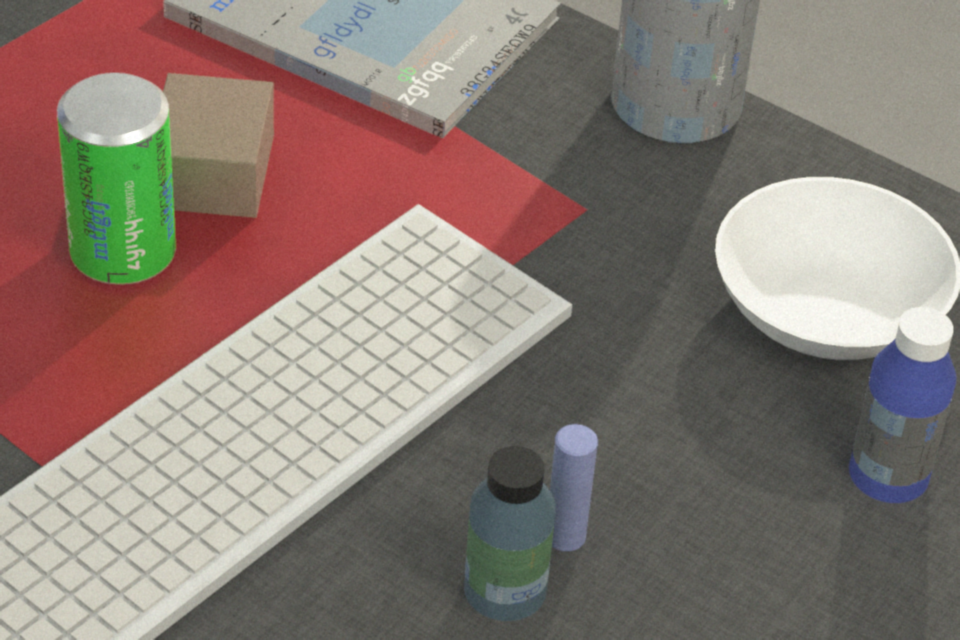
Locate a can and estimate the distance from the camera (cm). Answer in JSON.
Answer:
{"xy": [117, 177], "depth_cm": 146.7}

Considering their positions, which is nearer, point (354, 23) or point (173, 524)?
point (173, 524)

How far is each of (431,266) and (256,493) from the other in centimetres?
21.4

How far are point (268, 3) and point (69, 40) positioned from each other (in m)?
0.140

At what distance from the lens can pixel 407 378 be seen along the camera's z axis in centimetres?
147.1

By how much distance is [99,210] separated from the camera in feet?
4.877

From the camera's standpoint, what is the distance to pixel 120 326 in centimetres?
150.9

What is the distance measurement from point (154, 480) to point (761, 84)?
1726 mm

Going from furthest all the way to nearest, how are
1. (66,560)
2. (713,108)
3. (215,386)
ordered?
(713,108) > (215,386) > (66,560)

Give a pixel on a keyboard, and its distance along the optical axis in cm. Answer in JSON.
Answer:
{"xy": [261, 433], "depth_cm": 143.0}

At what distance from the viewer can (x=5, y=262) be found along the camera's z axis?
154.4cm

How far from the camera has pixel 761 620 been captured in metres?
1.373

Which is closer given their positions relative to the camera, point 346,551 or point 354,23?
point 346,551

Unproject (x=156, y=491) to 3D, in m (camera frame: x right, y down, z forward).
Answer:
(-0.183, 0.097, 1.394)

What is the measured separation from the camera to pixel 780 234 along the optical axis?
1574 millimetres

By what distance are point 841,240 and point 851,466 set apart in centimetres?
18.9

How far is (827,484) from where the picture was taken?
1.448 meters

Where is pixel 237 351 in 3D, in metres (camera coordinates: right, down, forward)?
(-0.145, 0.019, 1.475)

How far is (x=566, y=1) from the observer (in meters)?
3.096
